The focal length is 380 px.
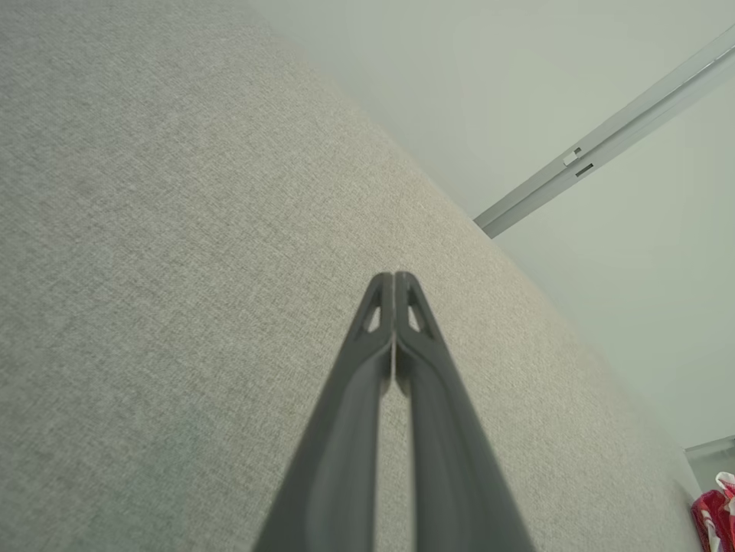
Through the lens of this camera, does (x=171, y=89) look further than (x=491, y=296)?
No

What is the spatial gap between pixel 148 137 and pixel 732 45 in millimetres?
819

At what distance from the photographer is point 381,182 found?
335mm

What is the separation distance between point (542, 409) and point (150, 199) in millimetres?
319

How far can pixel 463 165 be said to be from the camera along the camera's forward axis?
2.465 ft

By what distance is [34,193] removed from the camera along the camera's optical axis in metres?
0.150

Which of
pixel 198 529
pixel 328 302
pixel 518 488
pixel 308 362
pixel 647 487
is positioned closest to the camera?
pixel 198 529

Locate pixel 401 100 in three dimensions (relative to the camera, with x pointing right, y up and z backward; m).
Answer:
(0.067, 0.341, -0.704)

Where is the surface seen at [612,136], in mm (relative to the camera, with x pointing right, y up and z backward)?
(456, 261, -657)

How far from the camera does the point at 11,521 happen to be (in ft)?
0.358

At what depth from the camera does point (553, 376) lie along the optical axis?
0.356m

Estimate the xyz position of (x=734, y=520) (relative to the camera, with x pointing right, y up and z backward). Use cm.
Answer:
(41.6, -28.0, -38.8)

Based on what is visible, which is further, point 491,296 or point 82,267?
point 491,296

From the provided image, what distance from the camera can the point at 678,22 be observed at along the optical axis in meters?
0.529

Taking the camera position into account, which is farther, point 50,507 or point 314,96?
point 314,96

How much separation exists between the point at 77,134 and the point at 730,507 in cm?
69.3

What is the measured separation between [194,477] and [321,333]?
87mm

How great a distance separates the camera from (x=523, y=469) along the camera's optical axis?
255 mm

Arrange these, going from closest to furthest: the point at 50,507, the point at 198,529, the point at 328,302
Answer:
the point at 50,507
the point at 198,529
the point at 328,302

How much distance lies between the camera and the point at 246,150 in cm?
24.1

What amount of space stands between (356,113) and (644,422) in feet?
1.808

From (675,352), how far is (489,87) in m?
0.817

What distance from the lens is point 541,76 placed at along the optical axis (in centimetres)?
62.5
